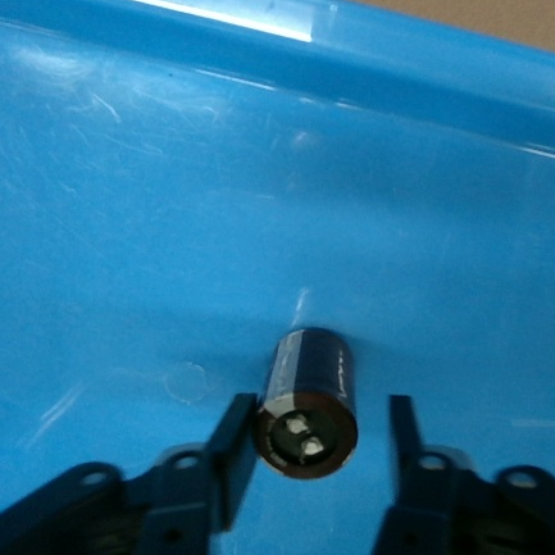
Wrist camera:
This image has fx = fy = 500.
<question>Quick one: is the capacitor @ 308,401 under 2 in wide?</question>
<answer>yes</answer>
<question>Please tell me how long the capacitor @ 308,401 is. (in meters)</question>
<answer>0.049 m</answer>
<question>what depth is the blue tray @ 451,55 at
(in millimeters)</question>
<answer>130 mm</answer>
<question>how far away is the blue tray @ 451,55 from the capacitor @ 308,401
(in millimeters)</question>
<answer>101 mm</answer>
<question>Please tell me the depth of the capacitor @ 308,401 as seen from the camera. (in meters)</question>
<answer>0.137 m</answer>
